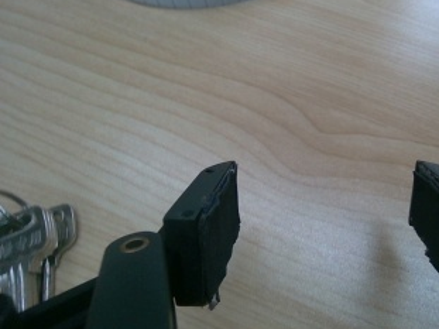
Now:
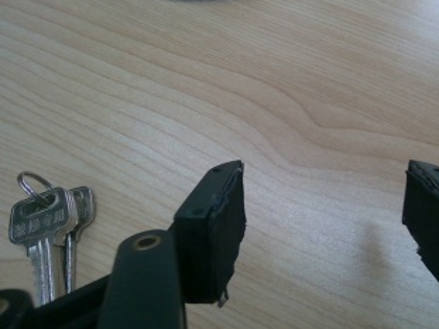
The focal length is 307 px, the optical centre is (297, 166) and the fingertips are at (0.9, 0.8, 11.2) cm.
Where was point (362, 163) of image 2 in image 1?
[369, 169]
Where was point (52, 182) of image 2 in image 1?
[29, 201]
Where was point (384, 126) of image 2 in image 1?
[390, 130]
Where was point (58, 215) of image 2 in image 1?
[34, 237]
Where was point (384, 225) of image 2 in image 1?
[396, 234]
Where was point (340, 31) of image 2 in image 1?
[338, 36]
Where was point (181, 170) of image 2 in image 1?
[174, 183]
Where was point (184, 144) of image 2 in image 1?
[176, 155]
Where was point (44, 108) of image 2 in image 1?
[22, 121]
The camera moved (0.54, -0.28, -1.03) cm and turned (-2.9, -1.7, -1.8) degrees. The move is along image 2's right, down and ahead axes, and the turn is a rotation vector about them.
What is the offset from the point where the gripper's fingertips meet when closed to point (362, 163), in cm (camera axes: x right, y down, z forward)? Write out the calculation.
Match in image 1: (369, 169)
Lens distortion: small
With the camera's turn undone = (369, 169) rotated by (2.9, 1.7, 1.8) degrees = (379, 156)
Shift in x = 379 − 362 = 17 px
Pixels from centre = 379 − 297 = 82 px
Depth = (focal length × move right − pixels from centre × move ahead) / shift = (307 × 0.54 − 82 × (-1.03)) / 17 = (165.78 − (-84.46)) / 17 = 250.24 / 17 = 14.7 cm
Right of the camera = (x − centre x) × depth / focal length = (362 − 297) × 14.7 / 307 = 3.1 cm
Down from the camera = (y − centre y) × depth / focal length = (163 − 166) × 14.7 / 307 = -0.1 cm
Offset = (right, down, depth) − fingertips = (3.1, -0.1, 14.7) − (0.9, 0.8, 11.2) = (2.2, -0.9, 3.5) cm
Between the fingers? no
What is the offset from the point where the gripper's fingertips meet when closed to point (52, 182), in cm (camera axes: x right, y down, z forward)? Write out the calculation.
Match in image 1: (29, 201)
Lens distortion: small
With the camera's turn undone = (29, 201) rotated by (2.9, 1.7, 1.8) degrees = (45, 177)
Shift in x = 45 − 52 = -7 px, too small to triangulate
Estimated depth ≈ 14.3 cm
Right of the camera ≈ -11.6 cm
Down from the camera ≈ 0.8 cm
Offset = (right, down, depth) − fingertips = (-11.6, 0.8, 14.3) − (0.9, 0.8, 11.2) = (-12.5, 0.0, 3.1) cm
Between the fingers? no
